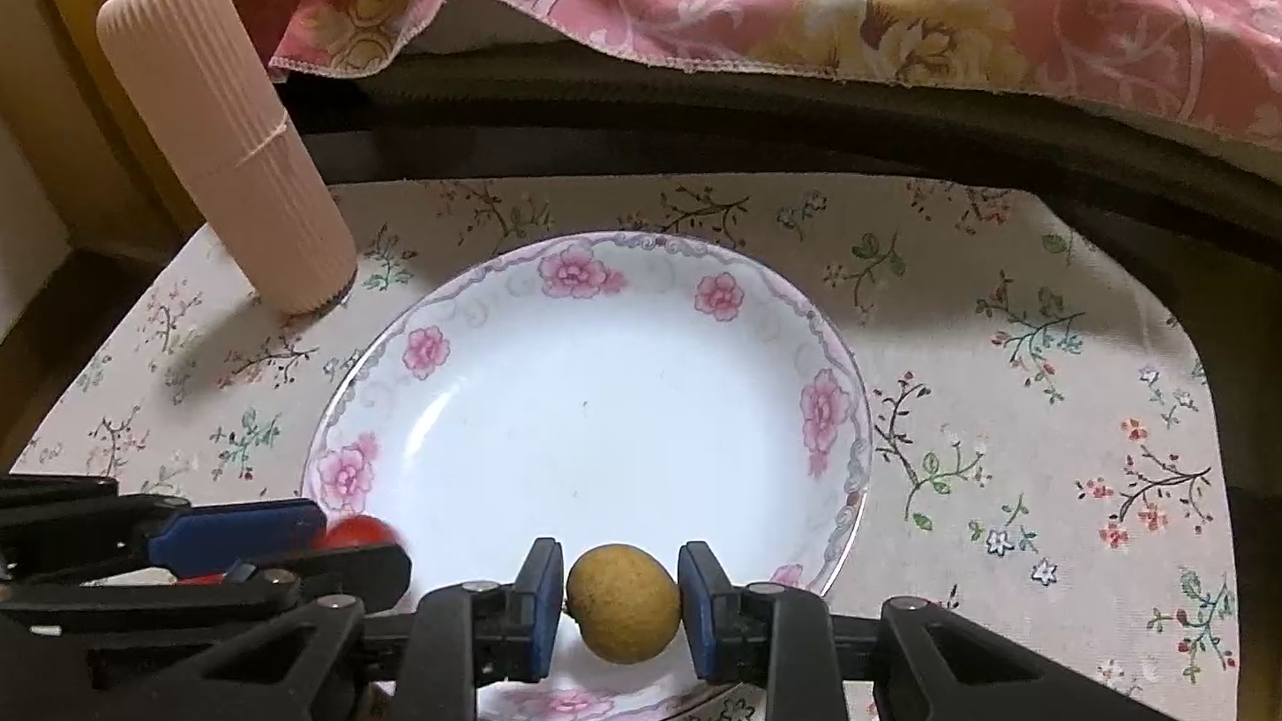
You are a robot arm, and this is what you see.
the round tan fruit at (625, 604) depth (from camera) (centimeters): 12.5
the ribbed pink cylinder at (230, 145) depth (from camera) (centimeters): 22.4
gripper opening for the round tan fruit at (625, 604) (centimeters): 2.1
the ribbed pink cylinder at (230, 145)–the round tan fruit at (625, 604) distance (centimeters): 24.0
